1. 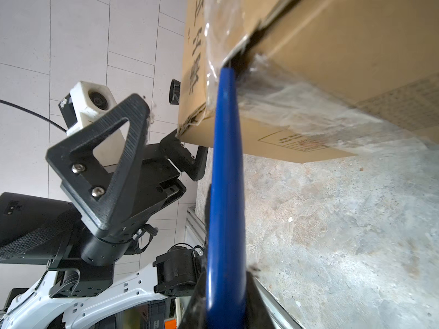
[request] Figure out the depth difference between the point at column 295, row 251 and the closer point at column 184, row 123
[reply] 10.8 centimeters.
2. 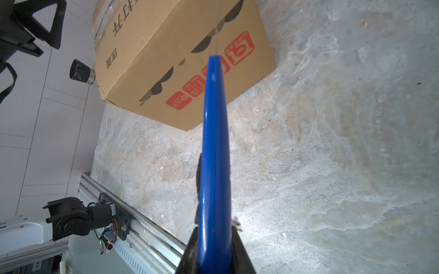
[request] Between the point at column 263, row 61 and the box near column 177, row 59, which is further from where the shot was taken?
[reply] The point at column 263, row 61.
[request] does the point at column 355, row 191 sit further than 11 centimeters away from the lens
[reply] Yes.
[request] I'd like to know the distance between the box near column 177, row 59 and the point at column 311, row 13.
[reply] 23.7 centimeters.
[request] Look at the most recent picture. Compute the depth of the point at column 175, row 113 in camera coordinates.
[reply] 28.3 centimeters.
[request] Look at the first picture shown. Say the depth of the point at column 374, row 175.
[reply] 19.1 centimeters.
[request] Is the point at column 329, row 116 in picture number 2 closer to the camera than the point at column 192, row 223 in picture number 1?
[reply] Yes.
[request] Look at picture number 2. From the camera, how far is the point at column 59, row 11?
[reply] 26.4 centimeters.
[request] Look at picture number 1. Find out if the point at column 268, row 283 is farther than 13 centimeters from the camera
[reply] Yes.
